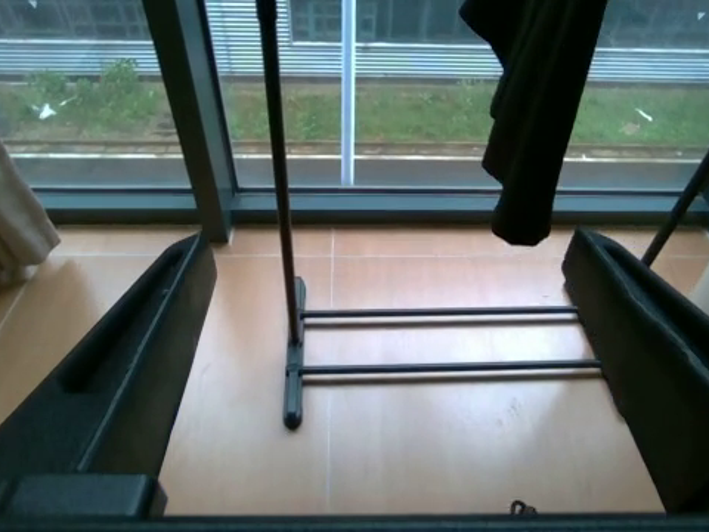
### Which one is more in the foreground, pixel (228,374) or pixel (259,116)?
pixel (228,374)

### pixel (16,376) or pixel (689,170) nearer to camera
pixel (16,376)

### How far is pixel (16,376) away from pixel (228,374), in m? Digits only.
0.49

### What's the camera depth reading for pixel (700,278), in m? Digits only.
1.23

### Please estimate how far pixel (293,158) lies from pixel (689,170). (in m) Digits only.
1.22

